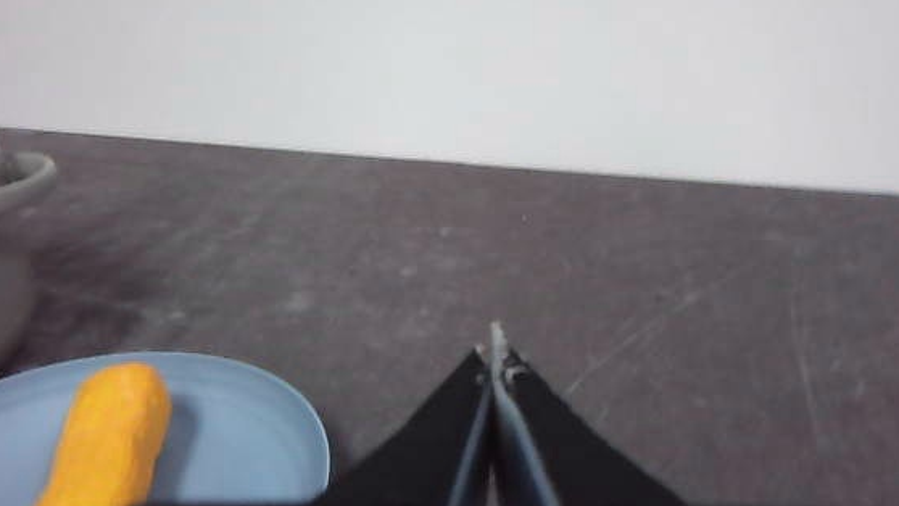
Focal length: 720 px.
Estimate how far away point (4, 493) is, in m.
0.314
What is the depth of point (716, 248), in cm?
60.6
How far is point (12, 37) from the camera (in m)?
0.776
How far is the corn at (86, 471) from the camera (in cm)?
28.8
